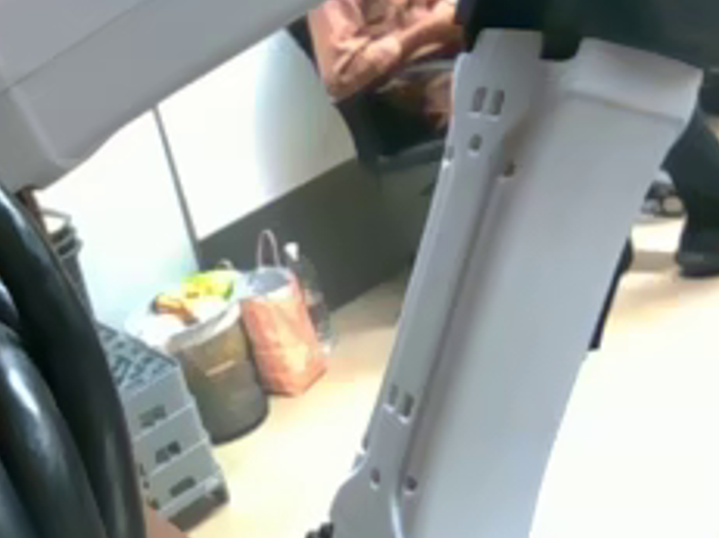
In this image, the depth of the surface at column 178, row 116 is roughly 2.6 metres.
In this photo, of the surface at column 602, row 533 and the surface at column 70, row 60, the one closer to the camera is the surface at column 70, row 60.
The distance of the surface at column 219, row 141 from the surface at column 70, row 60 is about 2.5 metres.
Measured from the camera, the surface at column 197, row 368 is 2.4 metres away.
The surface at column 213, row 160 appears at a camera distance of 2.7 metres.
Relative to the camera, the surface at column 219, row 141 sits at a depth of 2.7 metres.
